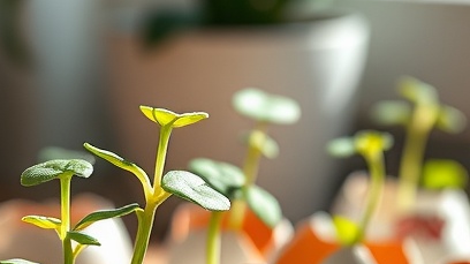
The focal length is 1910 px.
Input: The green plant leaf at pixel (x=54, y=171): how long in inches? Leave out the unit.
Output: 0.5
Input: Compute the depth of the green plant leaf at pixel (x=54, y=171) in camera coordinates. Answer in inches. Leave out the unit.
Output: 12.8
